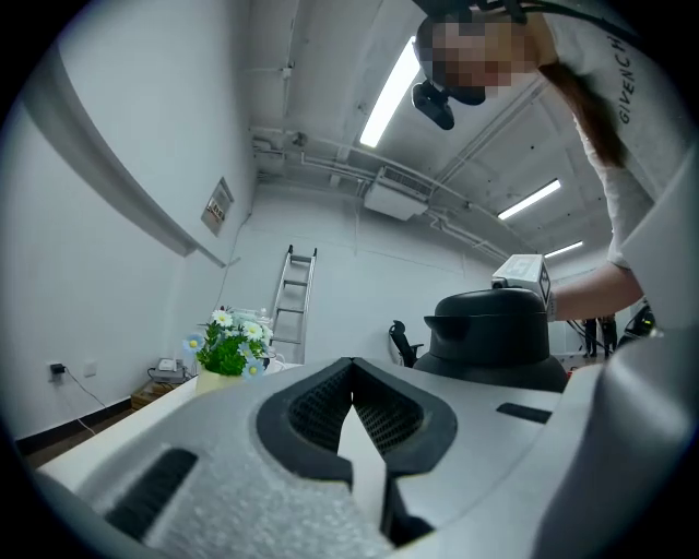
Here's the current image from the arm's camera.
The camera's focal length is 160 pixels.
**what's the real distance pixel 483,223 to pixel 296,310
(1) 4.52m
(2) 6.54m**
(1) 4.52m

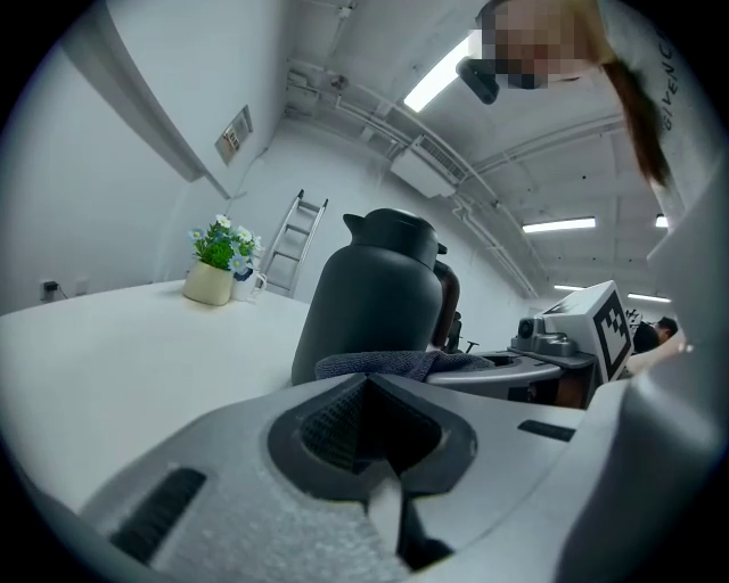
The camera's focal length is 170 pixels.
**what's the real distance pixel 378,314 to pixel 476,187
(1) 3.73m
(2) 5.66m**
(1) 3.73m

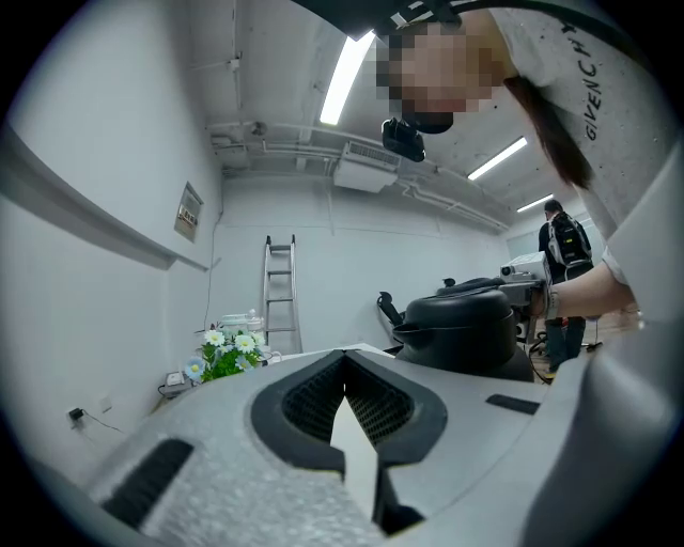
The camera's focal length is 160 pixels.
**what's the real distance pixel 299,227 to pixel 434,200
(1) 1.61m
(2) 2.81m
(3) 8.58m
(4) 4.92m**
(2) 2.81m

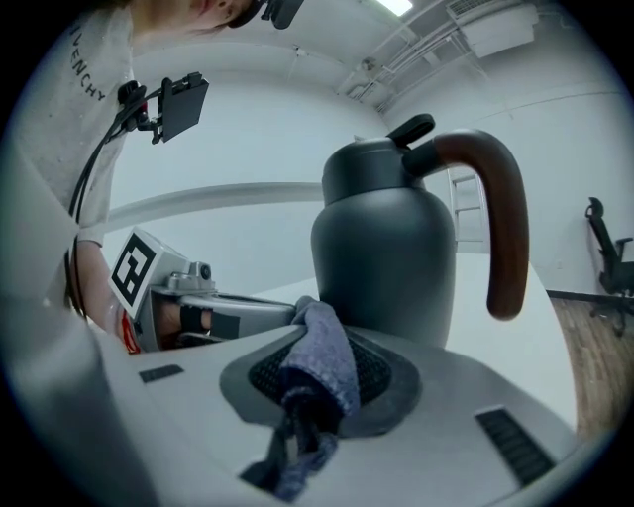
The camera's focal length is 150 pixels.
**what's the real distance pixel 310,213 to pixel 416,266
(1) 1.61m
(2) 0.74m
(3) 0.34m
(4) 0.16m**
(1) 1.61m

